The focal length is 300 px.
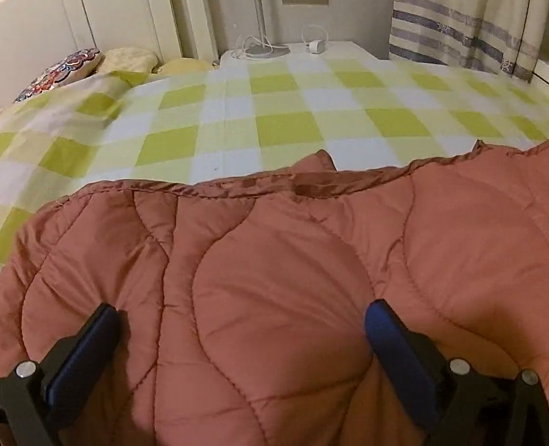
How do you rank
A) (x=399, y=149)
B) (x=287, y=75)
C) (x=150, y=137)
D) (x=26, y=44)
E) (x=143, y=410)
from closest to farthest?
(x=143, y=410), (x=399, y=149), (x=150, y=137), (x=287, y=75), (x=26, y=44)

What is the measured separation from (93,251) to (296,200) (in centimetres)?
10.1

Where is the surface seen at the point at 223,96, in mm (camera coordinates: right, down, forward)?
(-59, -153, 331)

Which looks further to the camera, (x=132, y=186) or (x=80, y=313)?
(x=132, y=186)

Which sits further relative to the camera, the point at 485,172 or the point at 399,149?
the point at 399,149

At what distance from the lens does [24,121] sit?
25.7 cm

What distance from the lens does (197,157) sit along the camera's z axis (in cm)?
25.1

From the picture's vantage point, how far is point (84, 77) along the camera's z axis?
68.8 centimetres

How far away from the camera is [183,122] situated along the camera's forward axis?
29.6 centimetres

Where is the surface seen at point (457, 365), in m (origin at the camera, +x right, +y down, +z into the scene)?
(0.055, 0.041, 0.068)

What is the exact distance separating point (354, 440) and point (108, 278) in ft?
0.375

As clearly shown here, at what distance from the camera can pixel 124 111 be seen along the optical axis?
0.335m

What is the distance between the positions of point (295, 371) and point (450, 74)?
1.666 feet

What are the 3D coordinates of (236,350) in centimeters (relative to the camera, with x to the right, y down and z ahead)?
(-1.2, 4.2, 9.1)

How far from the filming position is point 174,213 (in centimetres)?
13.9

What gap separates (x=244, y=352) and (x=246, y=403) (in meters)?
0.017

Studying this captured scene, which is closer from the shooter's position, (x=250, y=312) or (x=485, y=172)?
(x=250, y=312)

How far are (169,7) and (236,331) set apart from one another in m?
1.119

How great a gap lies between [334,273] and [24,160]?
0.310 metres

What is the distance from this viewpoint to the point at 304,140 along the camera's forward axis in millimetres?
258

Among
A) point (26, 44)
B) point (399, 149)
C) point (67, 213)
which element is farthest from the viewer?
point (26, 44)

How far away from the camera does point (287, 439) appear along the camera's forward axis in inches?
2.85

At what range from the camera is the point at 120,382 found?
0.085 meters
